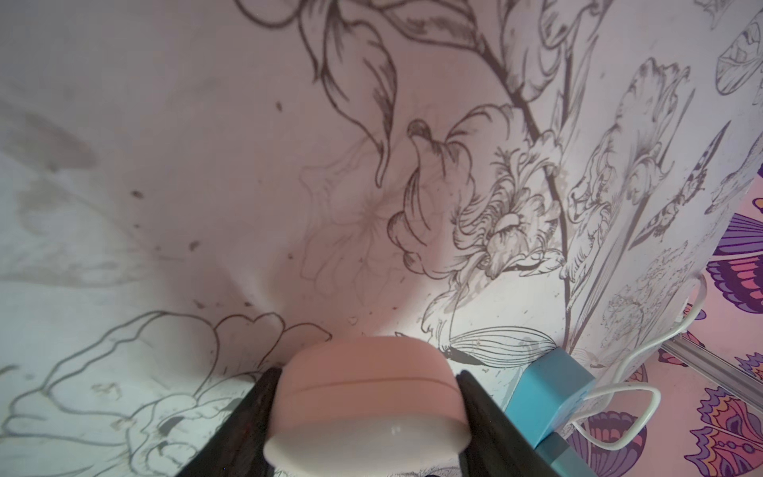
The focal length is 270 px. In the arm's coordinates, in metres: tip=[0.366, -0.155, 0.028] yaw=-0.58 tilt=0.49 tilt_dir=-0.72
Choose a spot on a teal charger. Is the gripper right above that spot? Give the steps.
Teal charger: at (554, 384)
Spot straight below the gripper: (369, 385)
Error right in the image ≈ 0.158 m
Error up in the image ≈ -0.109 m
Image right, in the arm's axes = (cos(yaw), sin(yaw)) = (cos(-0.58), sin(-0.58)) = (0.836, -0.548)
Image up, in the arm's axes = (-sin(yaw), cos(yaw)) = (0.548, 0.836)
Move = error right · image right + error up · image up = 0.158 · (0.836, -0.548) + (-0.109) · (0.548, 0.836) = (0.072, -0.178) m
Target = tip + move = (0.366, -0.155) + (0.072, -0.178) = (0.438, -0.333) m
Distance to move = √(0.072² + (-0.178)²) = 0.192 m
Lined up (within 0.02 m)? 0.192 ≥ 0.02, so no
